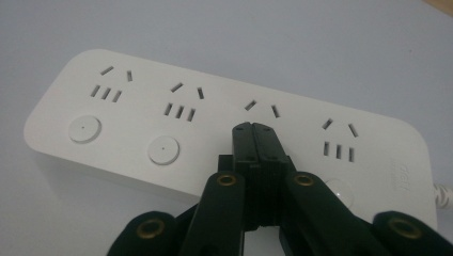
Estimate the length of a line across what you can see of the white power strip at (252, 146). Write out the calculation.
Real span ≈ 20.0 cm
Endpoints: (43, 97), (432, 188)
Span in pixels = sqrt((432 - 43)^2 + (188 - 97)^2) = 400 px
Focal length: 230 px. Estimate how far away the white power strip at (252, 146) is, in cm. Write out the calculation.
Distance = focal length * real span / span in pixels = 230 * 20.0 / 400 = 11.5 cm
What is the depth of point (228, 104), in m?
0.12
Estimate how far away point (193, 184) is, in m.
0.11
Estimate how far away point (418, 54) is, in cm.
18.7
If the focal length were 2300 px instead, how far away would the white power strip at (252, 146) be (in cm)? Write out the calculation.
Distance = focal length * real span / span in pixels = 2300 * 20.0 / 400 = 115.0 cm
